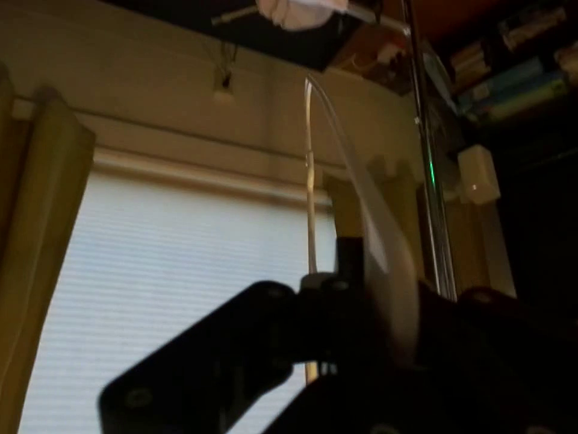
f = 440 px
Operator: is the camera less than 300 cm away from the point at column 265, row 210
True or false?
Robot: True.
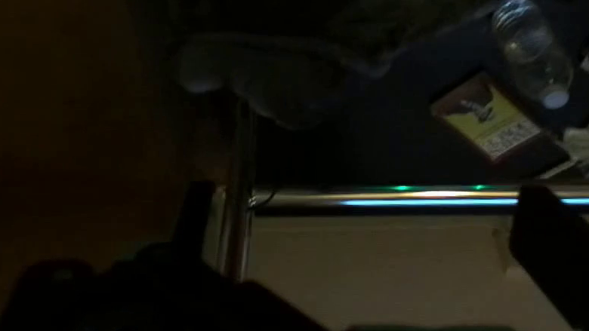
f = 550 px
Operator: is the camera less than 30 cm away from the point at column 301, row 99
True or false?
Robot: False.
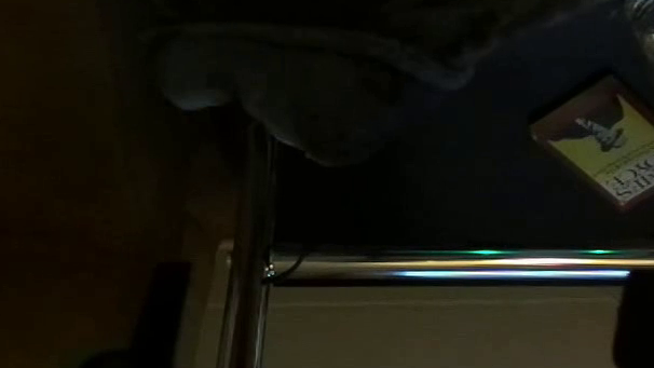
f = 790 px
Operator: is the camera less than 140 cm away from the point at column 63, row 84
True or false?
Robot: True.
